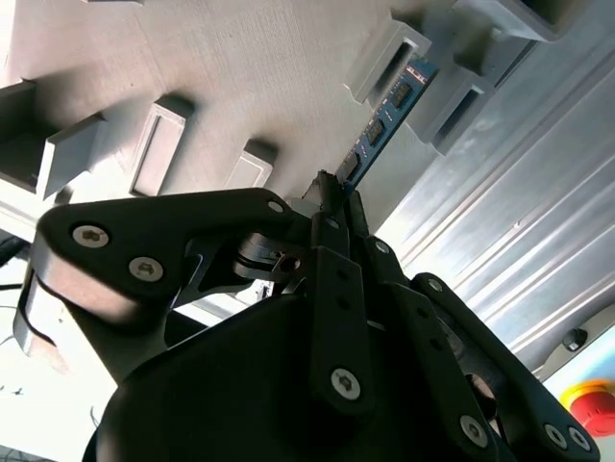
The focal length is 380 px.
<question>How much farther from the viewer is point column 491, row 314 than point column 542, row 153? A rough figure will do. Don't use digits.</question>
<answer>Six centimetres.</answer>
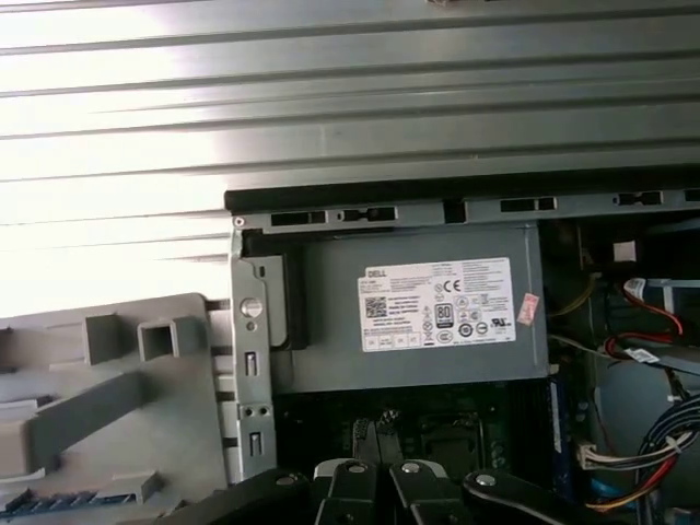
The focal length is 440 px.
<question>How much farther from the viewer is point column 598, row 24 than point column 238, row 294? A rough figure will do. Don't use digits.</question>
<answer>Seventeen centimetres.</answer>
